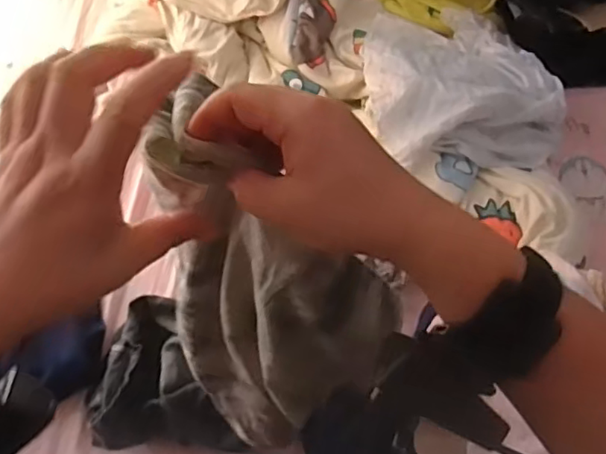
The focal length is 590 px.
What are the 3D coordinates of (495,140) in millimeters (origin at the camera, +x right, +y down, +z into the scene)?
(329, -147, 969)

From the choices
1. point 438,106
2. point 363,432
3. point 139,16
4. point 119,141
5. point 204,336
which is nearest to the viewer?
point 119,141

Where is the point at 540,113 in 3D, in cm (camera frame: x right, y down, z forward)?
(41.0, -19.5, 96.7)

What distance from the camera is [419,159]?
937mm

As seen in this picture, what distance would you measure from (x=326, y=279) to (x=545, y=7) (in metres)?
0.934

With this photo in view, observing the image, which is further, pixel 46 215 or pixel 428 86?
pixel 428 86

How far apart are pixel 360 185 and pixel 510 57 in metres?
0.827

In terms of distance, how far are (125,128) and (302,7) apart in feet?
2.937

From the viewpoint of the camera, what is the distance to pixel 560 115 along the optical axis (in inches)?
40.40

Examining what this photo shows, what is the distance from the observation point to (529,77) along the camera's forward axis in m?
0.973

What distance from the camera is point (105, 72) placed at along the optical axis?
0.289m

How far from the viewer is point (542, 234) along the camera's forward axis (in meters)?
0.857

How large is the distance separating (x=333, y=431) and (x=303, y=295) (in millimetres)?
435

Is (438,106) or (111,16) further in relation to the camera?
(111,16)

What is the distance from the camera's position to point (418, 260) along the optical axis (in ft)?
0.940

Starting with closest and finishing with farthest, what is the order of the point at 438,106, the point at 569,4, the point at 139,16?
1. the point at 438,106
2. the point at 569,4
3. the point at 139,16

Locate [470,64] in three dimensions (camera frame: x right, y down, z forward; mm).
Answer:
(299, -289, 1001)

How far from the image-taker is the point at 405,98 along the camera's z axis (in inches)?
37.08

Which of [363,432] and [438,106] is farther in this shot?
[438,106]

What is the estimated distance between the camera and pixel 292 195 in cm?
29.1

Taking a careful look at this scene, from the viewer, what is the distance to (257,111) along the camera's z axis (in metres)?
0.287

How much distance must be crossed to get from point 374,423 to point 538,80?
630 mm
